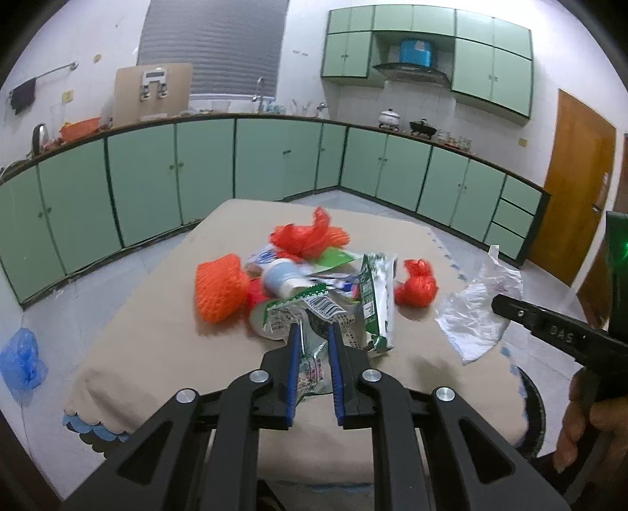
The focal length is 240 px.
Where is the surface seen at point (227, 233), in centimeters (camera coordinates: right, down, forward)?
(-17.3, -6.7, 45.3)

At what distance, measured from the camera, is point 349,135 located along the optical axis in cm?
225.7

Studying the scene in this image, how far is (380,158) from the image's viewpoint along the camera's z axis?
2155 millimetres

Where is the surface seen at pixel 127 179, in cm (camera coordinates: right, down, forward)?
(-104.4, -49.4, 98.0)

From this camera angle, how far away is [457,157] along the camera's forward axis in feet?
5.47

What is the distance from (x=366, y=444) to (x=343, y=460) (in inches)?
1.02

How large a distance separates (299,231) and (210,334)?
0.598 ft

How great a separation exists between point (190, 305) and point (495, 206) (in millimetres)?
2243

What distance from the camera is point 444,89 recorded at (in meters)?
1.77

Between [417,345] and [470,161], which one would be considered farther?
[470,161]

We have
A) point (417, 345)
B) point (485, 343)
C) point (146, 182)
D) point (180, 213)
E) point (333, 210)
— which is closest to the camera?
point (485, 343)

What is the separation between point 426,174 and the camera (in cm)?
192.3

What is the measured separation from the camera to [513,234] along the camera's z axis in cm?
154.9

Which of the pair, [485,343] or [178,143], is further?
[178,143]

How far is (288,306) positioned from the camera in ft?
0.47

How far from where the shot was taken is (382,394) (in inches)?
2.70

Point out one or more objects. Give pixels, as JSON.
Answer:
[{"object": "clear wrapper", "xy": [309, 353]}]

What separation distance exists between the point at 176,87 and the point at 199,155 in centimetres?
55.6
